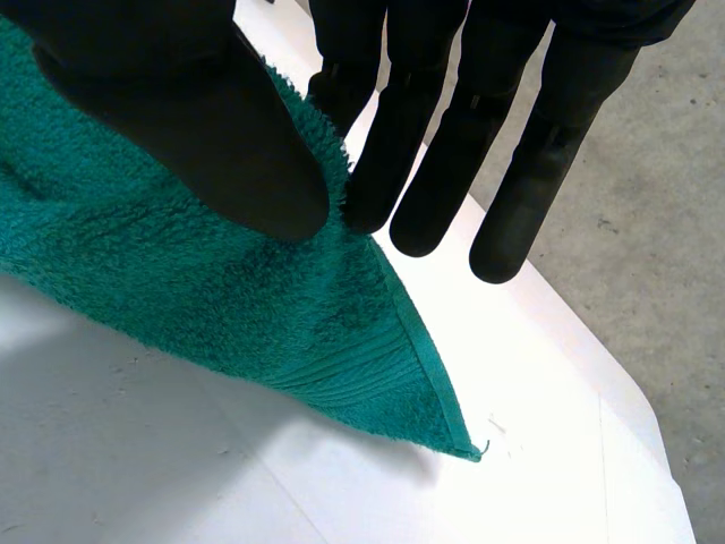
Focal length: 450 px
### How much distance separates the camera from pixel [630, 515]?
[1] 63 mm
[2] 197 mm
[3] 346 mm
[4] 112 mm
3

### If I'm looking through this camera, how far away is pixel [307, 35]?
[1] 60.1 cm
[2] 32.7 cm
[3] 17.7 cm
1

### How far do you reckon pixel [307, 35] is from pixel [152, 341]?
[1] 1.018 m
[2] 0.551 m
2

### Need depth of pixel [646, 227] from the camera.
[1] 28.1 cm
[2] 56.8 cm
2

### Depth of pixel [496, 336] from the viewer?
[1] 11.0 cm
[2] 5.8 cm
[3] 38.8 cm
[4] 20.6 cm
3

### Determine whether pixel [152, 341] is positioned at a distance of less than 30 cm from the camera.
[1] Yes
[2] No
1

